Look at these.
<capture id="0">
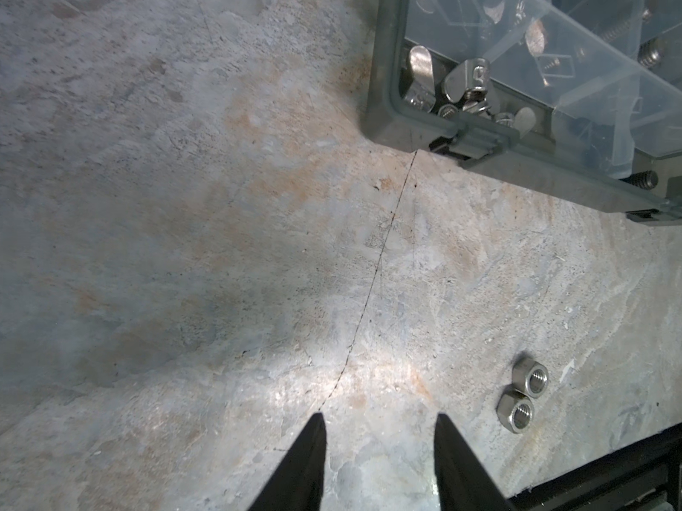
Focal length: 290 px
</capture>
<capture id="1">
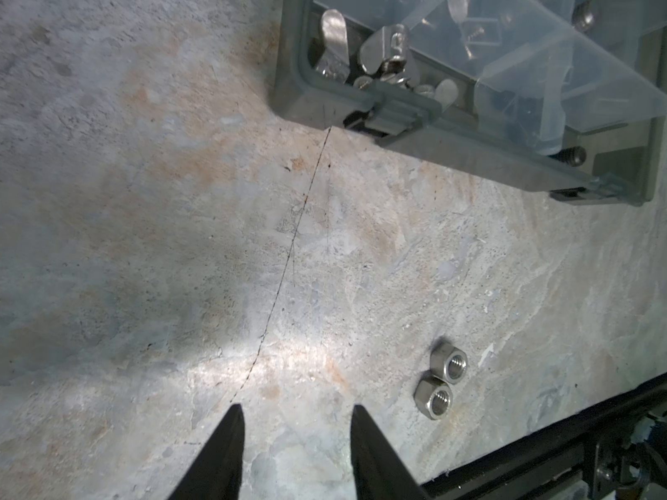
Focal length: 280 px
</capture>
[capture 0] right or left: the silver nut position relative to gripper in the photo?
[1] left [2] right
2
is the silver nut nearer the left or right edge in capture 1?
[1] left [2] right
2
